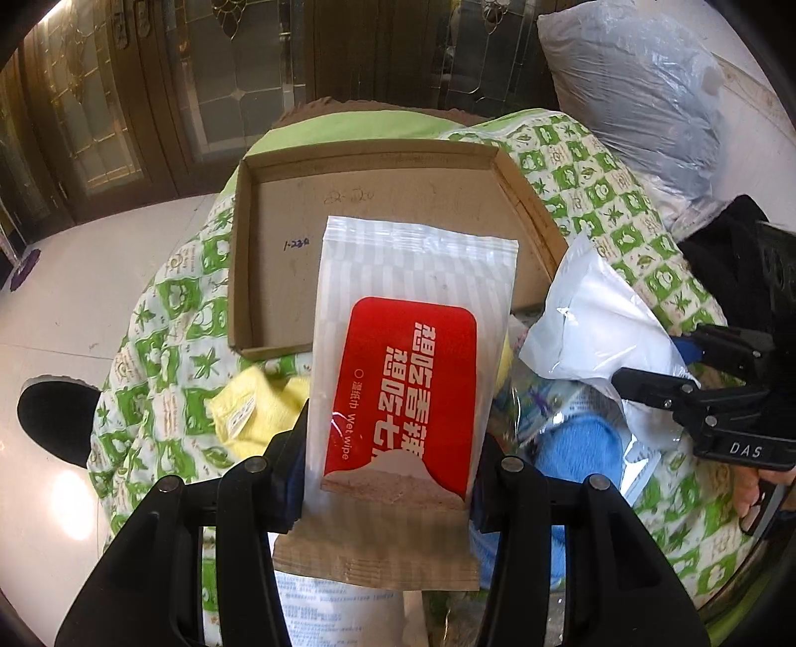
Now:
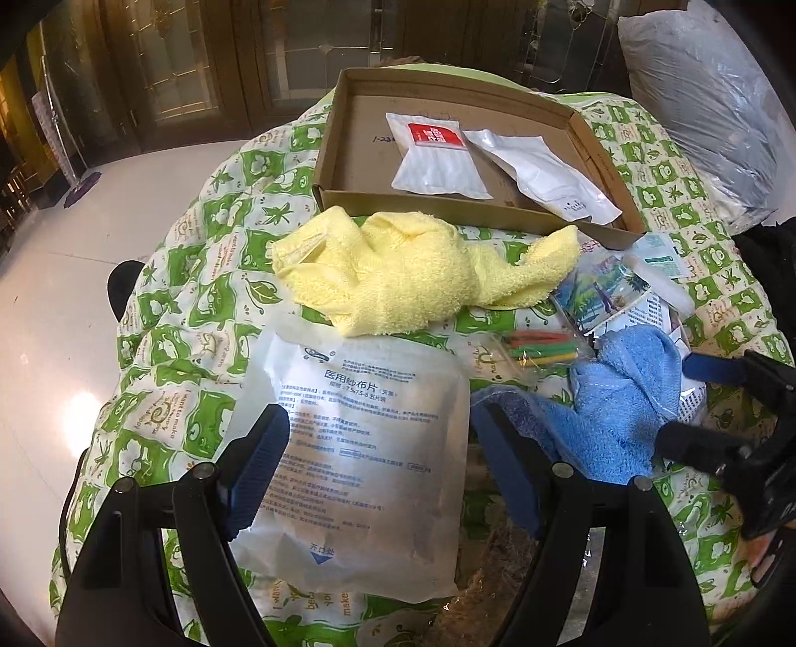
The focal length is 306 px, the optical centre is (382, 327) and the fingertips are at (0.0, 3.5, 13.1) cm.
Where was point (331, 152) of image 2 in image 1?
[241, 290]
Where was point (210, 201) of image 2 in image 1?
[139, 340]
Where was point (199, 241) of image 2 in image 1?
[142, 381]
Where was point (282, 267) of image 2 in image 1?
[225, 434]
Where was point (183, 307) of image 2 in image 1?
[148, 463]
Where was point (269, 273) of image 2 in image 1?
[215, 436]
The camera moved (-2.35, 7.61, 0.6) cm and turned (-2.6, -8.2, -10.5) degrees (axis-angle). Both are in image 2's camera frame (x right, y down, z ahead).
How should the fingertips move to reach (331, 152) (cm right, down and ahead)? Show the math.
In image 1: (241, 290)
Lens distortion: too large to triangulate
Depth ≈ 19.8 cm
Right of the camera ≈ -3.8 cm
Down from the camera ≈ -13.0 cm
Offset = (right, down, depth) - fingertips = (-3.8, -13.0, 19.8) - (0.0, 3.5, 13.1) = (-3.8, -16.5, 6.7) cm
Between the fingers? no
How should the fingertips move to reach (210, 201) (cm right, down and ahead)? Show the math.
In image 1: (139, 340)
Lens distortion: too large to triangulate
Depth ≈ 21.3 cm
Right of the camera ≈ -14.6 cm
Down from the camera ≈ -10.7 cm
Offset = (right, down, depth) - fingertips = (-14.6, -10.7, 21.3) - (0.0, 3.5, 13.1) = (-14.6, -14.2, 8.2) cm
Between the fingers? no
